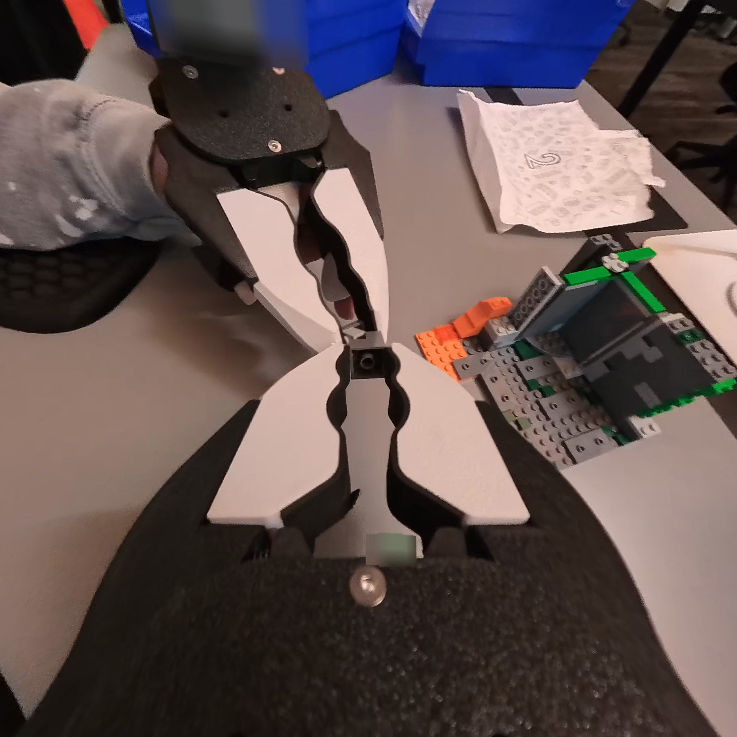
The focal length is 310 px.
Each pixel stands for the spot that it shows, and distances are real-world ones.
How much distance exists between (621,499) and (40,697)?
330 mm

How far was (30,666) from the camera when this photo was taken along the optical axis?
146mm

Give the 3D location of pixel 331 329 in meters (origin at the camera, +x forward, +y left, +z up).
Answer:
(0.145, 0.017, 0.018)

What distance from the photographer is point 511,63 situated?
454 millimetres

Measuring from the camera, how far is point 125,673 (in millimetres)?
41

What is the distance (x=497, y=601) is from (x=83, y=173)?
1.007ft

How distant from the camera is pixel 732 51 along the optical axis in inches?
116.20

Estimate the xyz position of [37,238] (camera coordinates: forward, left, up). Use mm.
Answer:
(228, 245, 96)

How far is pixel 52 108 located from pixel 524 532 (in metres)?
0.33

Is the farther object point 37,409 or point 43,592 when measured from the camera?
point 37,409

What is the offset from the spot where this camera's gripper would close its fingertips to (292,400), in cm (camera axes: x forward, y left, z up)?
(-4.9, 2.3, -1.8)

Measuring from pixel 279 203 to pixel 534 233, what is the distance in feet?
0.95

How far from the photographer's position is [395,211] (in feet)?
1.06

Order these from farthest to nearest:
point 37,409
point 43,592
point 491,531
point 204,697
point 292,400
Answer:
point 37,409 > point 43,592 > point 292,400 > point 491,531 > point 204,697

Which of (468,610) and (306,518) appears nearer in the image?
(468,610)

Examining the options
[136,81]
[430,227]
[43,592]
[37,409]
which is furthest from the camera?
[136,81]

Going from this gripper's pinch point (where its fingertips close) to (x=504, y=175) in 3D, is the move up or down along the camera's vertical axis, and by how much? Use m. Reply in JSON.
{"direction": "up", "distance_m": 0.193}

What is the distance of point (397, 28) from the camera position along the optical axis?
42.4 centimetres

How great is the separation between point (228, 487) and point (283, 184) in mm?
155

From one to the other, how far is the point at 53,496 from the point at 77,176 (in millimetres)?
204

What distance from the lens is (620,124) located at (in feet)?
1.50

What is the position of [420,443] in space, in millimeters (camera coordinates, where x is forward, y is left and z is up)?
(80, -13, -19)

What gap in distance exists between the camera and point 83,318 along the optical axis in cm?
22.7

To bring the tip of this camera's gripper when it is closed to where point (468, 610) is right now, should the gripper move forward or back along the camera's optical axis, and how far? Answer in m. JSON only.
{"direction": "back", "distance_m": 0.097}

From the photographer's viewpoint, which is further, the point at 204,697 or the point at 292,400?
the point at 292,400

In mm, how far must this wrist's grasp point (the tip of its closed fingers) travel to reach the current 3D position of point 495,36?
549

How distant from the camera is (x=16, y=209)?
213 millimetres
